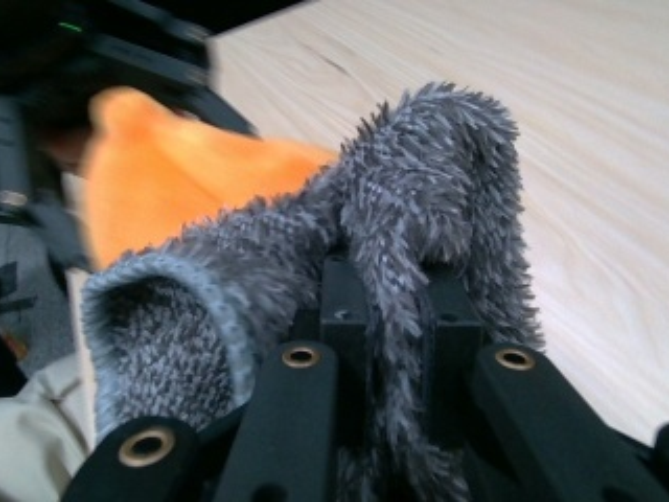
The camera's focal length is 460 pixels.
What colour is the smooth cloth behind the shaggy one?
Bright orange

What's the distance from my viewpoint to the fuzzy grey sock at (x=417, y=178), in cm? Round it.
approx. 9 cm

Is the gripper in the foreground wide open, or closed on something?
The gripper is closed on a piece of fabric.

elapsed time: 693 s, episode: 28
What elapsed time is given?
The elapsed time is 693 s.

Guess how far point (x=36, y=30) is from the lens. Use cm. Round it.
approx. 17 cm

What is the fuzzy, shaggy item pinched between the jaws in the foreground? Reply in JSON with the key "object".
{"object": "plush cloth"}

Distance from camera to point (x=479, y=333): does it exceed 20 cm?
nope

